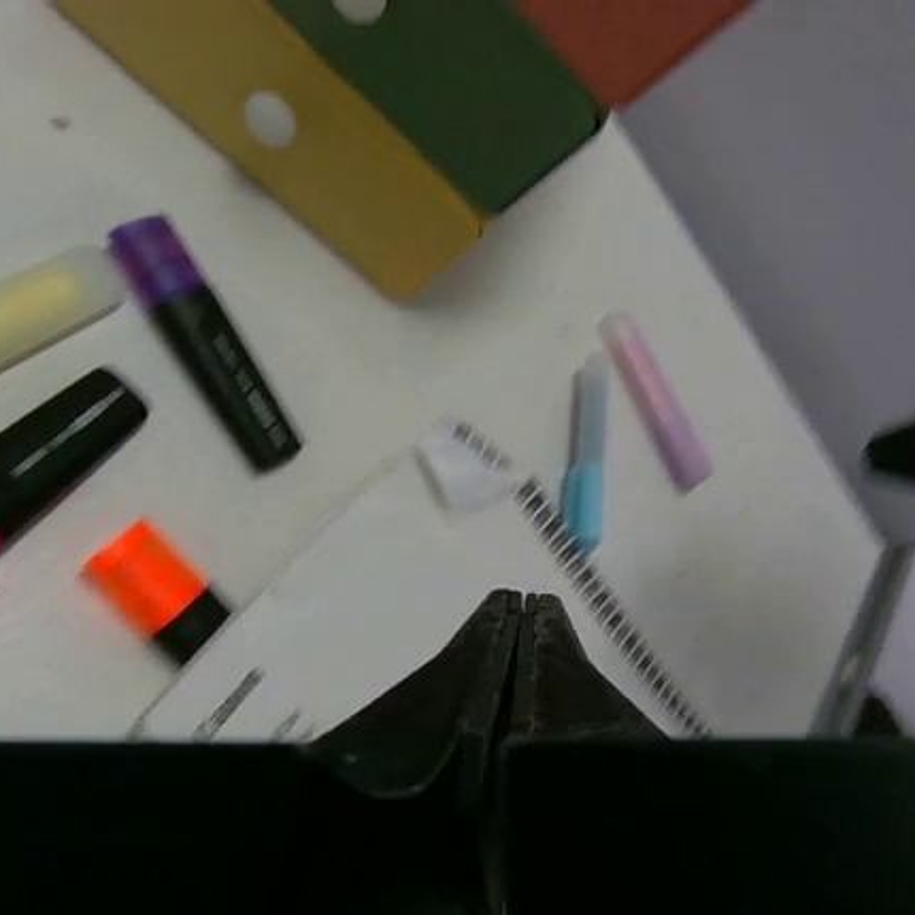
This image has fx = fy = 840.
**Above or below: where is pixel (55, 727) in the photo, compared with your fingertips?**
Pixel (55, 727) appears below the fingertips in the photo.

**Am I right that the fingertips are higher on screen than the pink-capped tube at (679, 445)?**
No.

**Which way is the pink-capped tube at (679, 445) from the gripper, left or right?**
Looks like right.

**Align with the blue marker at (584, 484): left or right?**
Right for the blue marker at (584, 484).

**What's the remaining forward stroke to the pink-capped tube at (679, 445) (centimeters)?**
27.9cm forward.

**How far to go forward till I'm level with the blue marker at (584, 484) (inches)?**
Roughly 8.3in.

